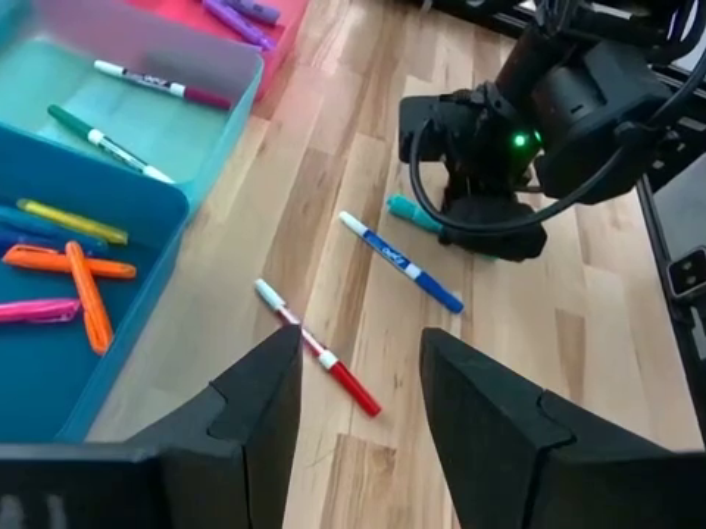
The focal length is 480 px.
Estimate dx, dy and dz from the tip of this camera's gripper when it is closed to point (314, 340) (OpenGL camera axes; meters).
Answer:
(-0.034, -0.038, -0.255)

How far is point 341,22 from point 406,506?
0.59 metres

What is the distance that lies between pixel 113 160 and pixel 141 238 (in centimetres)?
9.4

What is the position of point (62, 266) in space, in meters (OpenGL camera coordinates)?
(-0.207, -0.002, -0.326)

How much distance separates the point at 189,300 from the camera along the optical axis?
35.4 cm

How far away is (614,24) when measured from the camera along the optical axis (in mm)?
286

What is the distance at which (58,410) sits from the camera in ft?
0.94

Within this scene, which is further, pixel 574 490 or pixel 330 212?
pixel 330 212

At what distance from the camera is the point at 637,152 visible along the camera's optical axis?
0.902ft

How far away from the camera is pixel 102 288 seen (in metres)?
0.34

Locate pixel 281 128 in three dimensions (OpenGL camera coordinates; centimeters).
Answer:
(-7.4, 14.0, -48.9)

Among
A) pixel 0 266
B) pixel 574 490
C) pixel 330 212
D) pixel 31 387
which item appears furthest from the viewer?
pixel 330 212

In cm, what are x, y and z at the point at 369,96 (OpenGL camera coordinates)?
(1.9, 19.8, -56.4)

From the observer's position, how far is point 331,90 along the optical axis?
21.65 inches

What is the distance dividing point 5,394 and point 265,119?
33.6cm

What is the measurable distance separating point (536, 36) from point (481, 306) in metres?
0.22

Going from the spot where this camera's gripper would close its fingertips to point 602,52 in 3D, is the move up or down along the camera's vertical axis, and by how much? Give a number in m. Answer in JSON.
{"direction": "up", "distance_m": 0.145}

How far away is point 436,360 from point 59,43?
1.750 feet

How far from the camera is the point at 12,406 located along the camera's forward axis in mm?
279

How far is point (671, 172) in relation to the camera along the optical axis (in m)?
0.86

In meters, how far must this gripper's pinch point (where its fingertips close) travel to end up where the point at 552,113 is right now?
0.25

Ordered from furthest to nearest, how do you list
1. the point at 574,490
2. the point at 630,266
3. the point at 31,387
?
the point at 630,266 > the point at 31,387 > the point at 574,490

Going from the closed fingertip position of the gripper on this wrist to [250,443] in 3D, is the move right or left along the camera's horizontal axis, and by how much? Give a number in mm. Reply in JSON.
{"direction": "left", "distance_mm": 16}

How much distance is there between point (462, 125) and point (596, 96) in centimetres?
10.7

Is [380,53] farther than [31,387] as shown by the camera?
Yes

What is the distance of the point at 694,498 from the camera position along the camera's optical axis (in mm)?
40

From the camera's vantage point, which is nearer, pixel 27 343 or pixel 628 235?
pixel 27 343
